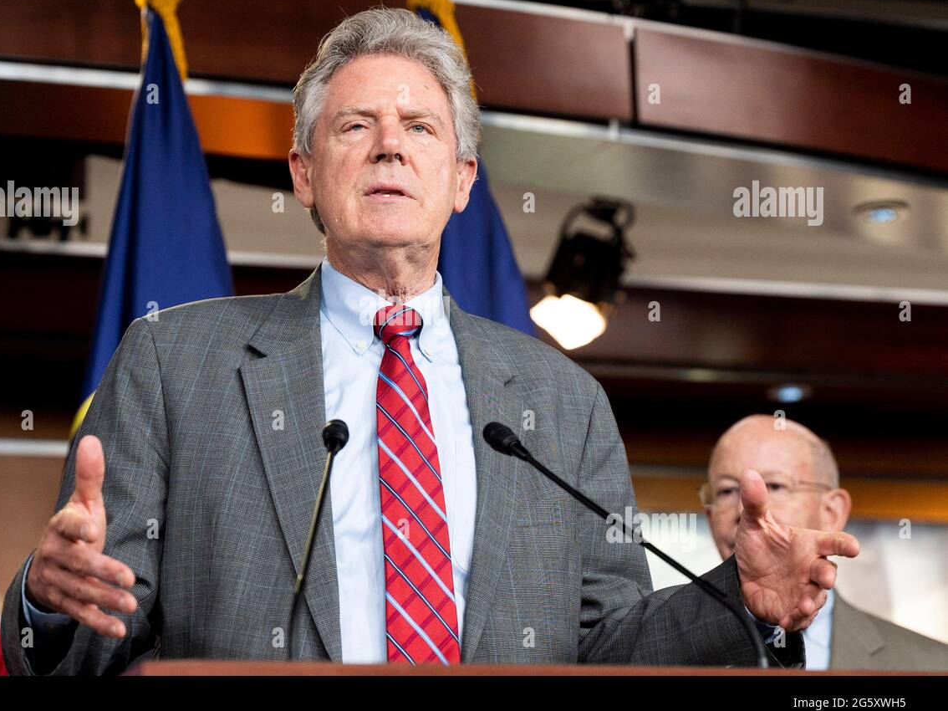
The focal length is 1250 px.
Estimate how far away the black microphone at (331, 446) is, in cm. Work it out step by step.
Edge pixels: (333, 419), (290, 657)
Physical span across the view ≈ 30.9 cm
Apparent span = √((333 - 290)² + (657 - 419)²) = 242 px
Distance = focal length × physical span / apparent span = 1250 × 30.9 / 242 = 159.6 cm
